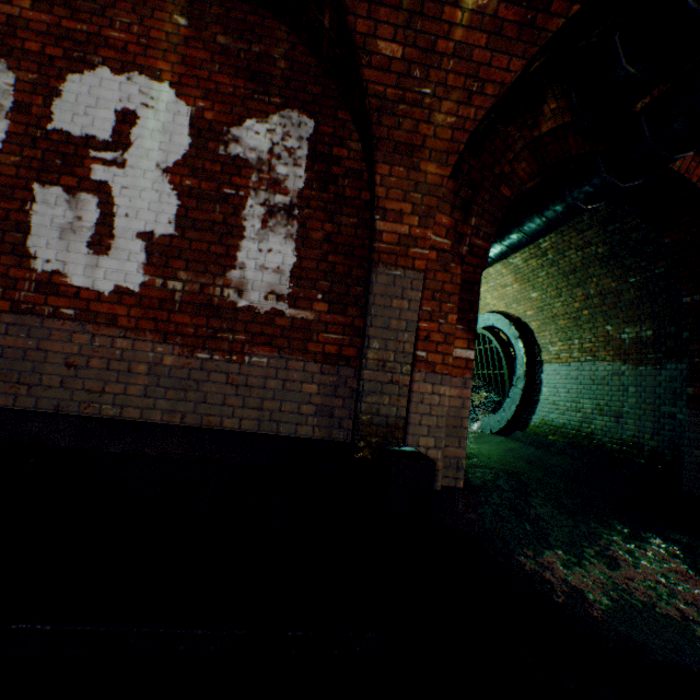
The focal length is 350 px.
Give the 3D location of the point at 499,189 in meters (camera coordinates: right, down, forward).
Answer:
(1.49, -1.60, 3.49)

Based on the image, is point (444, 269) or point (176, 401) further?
point (444, 269)

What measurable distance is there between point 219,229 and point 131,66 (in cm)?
161

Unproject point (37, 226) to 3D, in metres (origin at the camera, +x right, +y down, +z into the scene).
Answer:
(-2.55, -1.01, 2.86)

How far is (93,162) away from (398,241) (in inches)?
105

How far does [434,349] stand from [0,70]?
14.2 ft

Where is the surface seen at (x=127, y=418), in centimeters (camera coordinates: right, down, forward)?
(-182, 56, 286)

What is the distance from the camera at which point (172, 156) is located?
10.0 ft

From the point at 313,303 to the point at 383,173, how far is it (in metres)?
1.26

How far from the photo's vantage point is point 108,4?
10.1 ft

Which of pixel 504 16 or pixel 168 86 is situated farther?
pixel 168 86

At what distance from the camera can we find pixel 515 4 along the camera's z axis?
2.60 meters

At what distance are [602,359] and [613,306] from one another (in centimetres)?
98

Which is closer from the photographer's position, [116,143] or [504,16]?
[504,16]

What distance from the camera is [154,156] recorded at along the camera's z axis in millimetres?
3031

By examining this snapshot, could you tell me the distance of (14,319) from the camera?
9.16ft

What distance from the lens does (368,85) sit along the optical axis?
2.82 meters

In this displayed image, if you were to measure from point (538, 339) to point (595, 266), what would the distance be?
2336 millimetres

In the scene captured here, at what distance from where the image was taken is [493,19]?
2643mm

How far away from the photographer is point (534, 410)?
27.0 ft

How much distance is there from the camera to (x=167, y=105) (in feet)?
10.1
